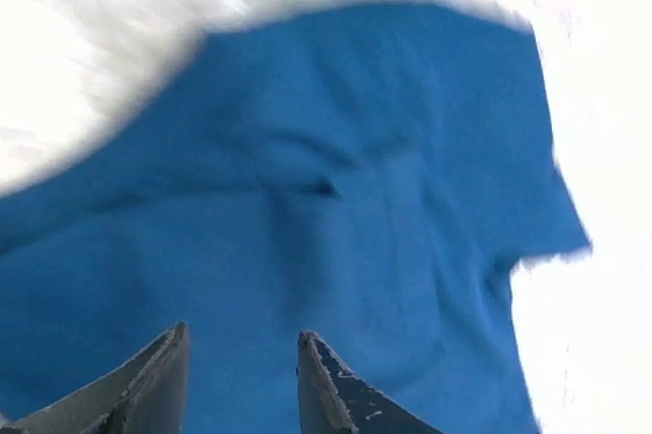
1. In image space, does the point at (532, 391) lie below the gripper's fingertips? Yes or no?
Yes
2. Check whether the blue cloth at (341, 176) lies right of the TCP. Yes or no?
Yes
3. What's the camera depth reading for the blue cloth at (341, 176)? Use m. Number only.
0.285
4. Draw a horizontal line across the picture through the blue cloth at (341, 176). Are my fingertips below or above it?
Below
